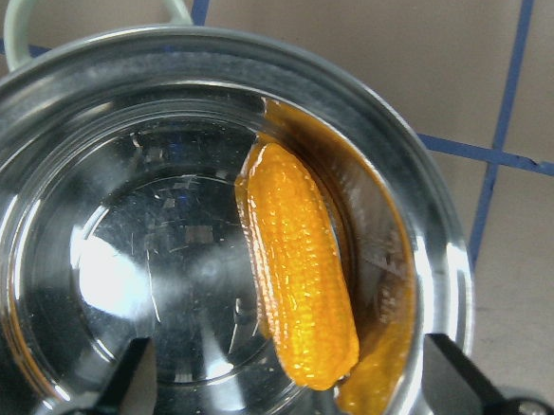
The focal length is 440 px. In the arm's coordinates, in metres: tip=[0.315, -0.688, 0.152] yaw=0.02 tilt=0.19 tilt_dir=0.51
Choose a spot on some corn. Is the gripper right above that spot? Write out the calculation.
Corn: at (304, 305)
Spot straight below the gripper: (242, 280)
Gap right in the picture ≈ 0.025 m
Gap up in the picture ≈ -0.002 m
Picture right, in the arm's axes = (cos(yaw), sin(yaw)) = (cos(0.02), sin(0.02)) = (1.000, 0.020)
Picture up, in the arm's axes = (-sin(yaw), cos(yaw)) = (-0.020, 1.000)
Move = gap right * picture right + gap up * picture up = 0.025 * (1.000, 0.020) + (-0.002) * (-0.020, 1.000) = (0.025, -0.002) m
Goal = tip + move = (0.315, -0.688) + (0.025, -0.002) = (0.340, -0.690) m
Distance to move = sqrt(0.025^2 + (-0.002)^2) = 0.025 m
Lined up (within 0.02 m)? 0.025 >= 0.02, so no
